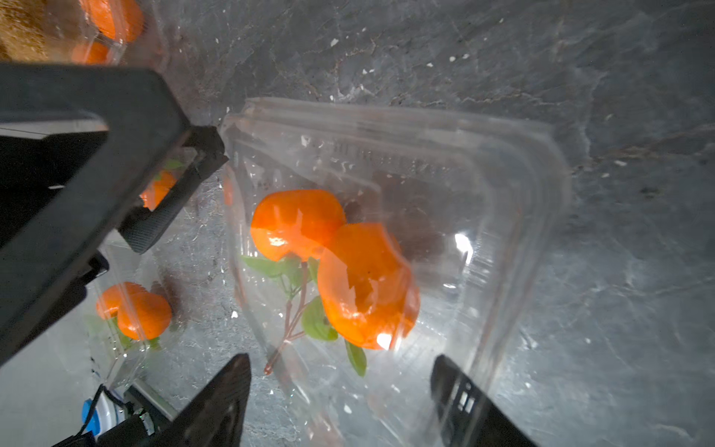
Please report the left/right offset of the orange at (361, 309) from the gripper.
Right: 0.8 cm.

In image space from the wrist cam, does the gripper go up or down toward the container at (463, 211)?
Up.

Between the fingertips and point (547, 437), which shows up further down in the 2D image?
Point (547, 437).

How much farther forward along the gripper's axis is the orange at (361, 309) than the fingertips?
3.7 cm.

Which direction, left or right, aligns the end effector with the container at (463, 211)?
Right.

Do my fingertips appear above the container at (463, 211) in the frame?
No.

